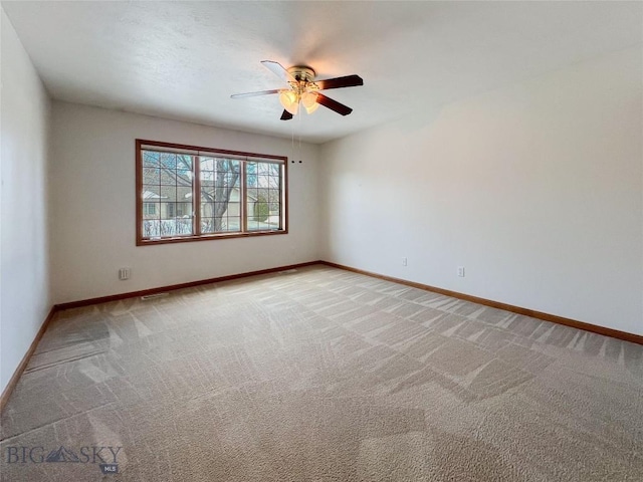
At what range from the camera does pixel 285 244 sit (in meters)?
5.51

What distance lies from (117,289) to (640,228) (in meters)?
5.71

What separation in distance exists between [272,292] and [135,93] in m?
2.91

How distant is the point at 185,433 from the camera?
153 centimetres

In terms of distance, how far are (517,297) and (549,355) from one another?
103 centimetres

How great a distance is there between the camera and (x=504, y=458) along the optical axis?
138 centimetres

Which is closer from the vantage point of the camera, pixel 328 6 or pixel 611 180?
pixel 328 6

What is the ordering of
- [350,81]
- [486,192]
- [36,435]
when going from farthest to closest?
[486,192] > [350,81] > [36,435]

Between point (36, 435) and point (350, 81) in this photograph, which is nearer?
point (36, 435)

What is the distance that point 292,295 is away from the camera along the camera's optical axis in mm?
3922

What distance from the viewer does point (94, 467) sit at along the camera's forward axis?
1.33 m

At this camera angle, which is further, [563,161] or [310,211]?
[310,211]

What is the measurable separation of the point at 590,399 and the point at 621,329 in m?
1.29

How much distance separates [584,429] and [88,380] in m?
3.13

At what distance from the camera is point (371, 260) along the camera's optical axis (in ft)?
16.4

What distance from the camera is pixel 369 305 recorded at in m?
3.51

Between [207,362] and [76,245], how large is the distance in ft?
8.64

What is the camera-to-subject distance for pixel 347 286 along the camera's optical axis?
14.3 ft

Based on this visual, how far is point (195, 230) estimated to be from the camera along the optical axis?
14.7 feet

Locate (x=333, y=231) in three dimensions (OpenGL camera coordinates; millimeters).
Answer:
(233, 193, -5734)

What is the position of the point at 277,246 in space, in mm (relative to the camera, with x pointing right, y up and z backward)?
(-831, -105, -5402)

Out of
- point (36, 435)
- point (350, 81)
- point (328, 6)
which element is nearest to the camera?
point (36, 435)

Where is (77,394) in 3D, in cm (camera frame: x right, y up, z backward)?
(-160, -101, -187)
